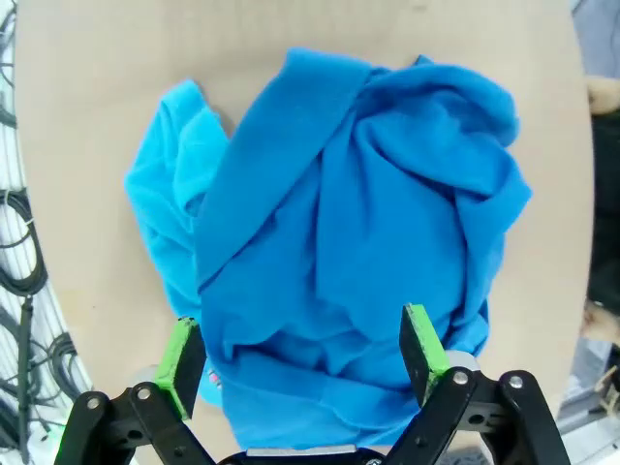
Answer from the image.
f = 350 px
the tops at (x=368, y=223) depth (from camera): 184 millimeters
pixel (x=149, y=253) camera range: 273 millimeters
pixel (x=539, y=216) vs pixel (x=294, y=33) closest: Pixel (x=294, y=33)
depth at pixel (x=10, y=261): 440 millimeters
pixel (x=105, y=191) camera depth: 284 millimeters
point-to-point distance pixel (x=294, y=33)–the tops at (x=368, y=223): 182 millimeters
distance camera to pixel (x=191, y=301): 290 millimeters
